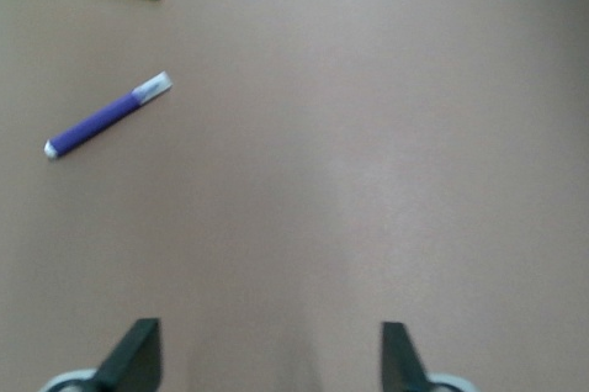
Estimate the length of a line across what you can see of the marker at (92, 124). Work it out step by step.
True size ≈ 13.3 cm
Edges: (45, 153), (169, 79)
Size in the image = sqrt((169 - 45)^2 + (153 - 79)^2) = 144 px
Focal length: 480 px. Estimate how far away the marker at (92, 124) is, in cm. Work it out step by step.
Distance = focal length * true size / size in the image = 480 * 13.3 / 144 = 44.3 cm
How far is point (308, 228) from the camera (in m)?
0.376
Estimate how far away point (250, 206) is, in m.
0.393
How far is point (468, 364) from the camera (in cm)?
31.0
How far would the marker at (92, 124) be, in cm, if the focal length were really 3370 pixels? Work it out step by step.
Distance = focal length * true size / size in the image = 3370 * 13.3 / 144 = 311.3 cm
